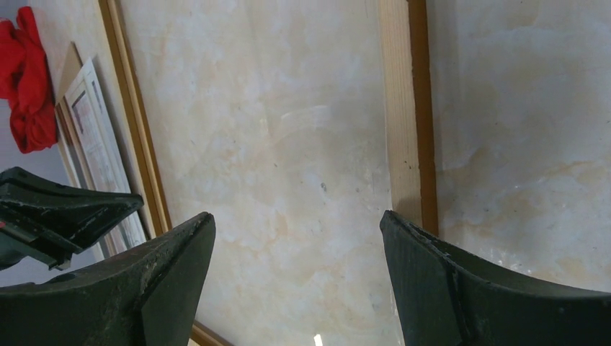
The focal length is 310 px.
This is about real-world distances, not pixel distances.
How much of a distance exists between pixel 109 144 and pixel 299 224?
1.175 feet

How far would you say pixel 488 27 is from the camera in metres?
0.12

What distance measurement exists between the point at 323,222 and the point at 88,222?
28.0 cm

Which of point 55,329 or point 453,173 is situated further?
point 453,173

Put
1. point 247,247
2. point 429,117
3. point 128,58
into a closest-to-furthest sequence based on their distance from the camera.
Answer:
point 429,117 < point 247,247 < point 128,58

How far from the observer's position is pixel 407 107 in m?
0.14

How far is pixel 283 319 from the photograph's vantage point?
0.27m

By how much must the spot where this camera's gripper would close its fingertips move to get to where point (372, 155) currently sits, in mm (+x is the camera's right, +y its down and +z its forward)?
(41, -31, 25)

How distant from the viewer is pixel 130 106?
0.36 m

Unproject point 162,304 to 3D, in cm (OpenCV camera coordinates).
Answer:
(-4.3, 3.9, 9.4)

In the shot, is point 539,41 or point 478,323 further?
point 539,41

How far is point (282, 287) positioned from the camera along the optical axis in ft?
0.85

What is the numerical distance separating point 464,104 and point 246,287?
0.812ft

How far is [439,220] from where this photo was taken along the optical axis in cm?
15.7

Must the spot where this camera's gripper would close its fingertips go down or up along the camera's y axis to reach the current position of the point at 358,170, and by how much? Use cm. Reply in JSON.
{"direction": "up", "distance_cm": 2.3}

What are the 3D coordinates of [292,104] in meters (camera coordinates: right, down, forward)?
(-0.009, -0.046, 0.203)

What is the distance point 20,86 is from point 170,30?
1.596 feet

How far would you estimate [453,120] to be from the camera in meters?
0.14

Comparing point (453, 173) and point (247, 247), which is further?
point (247, 247)

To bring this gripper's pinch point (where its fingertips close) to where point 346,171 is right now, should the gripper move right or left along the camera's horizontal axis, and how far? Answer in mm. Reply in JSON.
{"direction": "right", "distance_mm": 29}

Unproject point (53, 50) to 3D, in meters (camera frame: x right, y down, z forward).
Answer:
(-0.433, -0.215, 0.529)

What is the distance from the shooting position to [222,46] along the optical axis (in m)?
0.23

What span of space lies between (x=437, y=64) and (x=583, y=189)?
2.99 inches

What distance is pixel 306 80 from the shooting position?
0.628ft

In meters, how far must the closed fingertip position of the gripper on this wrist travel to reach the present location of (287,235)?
0.09

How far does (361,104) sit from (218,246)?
0.21m

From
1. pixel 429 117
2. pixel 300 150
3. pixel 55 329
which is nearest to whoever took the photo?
pixel 55 329
